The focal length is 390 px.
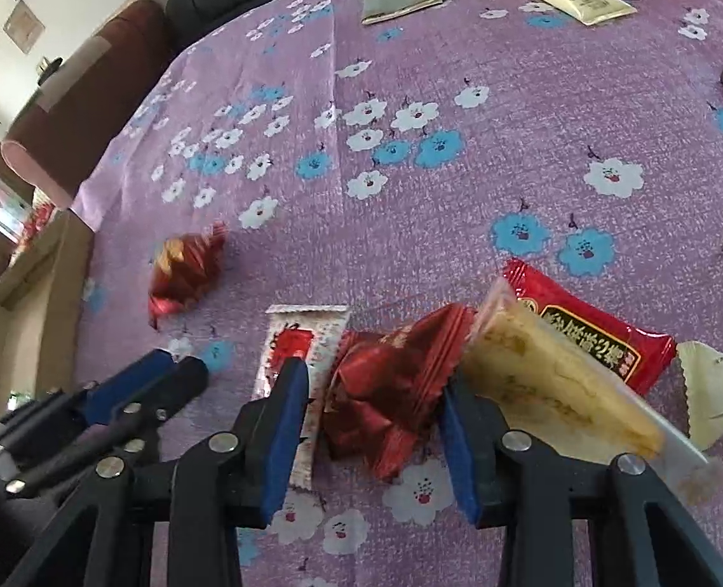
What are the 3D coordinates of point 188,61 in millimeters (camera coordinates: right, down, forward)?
(-269, -348, 477)

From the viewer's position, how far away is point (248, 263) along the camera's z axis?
20.2cm

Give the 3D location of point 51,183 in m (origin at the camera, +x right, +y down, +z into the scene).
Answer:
(-1.062, -0.351, 0.982)

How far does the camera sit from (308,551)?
121mm

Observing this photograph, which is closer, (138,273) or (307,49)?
(138,273)

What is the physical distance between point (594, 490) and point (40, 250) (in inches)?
18.40

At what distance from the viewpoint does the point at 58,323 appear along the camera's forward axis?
0.768 ft

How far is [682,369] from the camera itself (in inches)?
3.77

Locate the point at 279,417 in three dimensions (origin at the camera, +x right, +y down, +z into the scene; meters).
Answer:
(-0.020, 0.030, 0.090)

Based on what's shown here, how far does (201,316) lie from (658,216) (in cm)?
22.4

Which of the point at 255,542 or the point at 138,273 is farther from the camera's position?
the point at 138,273

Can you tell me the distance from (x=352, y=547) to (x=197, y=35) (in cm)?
166.7

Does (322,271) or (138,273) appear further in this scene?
(138,273)

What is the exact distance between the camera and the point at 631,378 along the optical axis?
0.093m

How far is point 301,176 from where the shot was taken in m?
0.217

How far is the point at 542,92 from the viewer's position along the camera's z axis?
0.172 meters

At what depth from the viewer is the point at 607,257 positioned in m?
0.125

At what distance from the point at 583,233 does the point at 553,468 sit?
0.328ft

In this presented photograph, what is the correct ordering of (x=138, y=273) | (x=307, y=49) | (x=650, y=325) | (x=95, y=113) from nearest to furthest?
(x=650, y=325) → (x=138, y=273) → (x=307, y=49) → (x=95, y=113)

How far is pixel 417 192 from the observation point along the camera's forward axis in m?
0.177

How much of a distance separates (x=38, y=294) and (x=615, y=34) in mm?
559

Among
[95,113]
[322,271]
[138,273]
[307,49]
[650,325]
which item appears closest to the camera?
[650,325]

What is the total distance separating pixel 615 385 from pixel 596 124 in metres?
0.132
